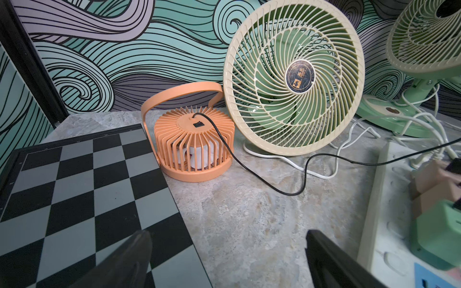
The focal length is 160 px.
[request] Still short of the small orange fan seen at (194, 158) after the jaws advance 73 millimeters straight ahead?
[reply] yes
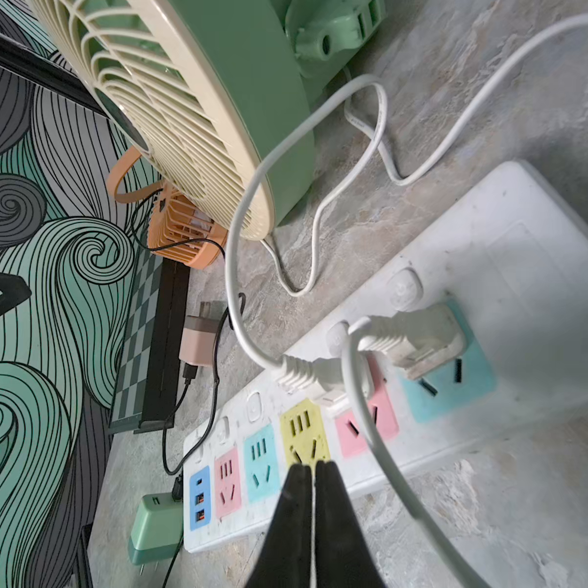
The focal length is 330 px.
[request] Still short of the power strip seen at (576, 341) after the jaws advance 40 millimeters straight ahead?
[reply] no
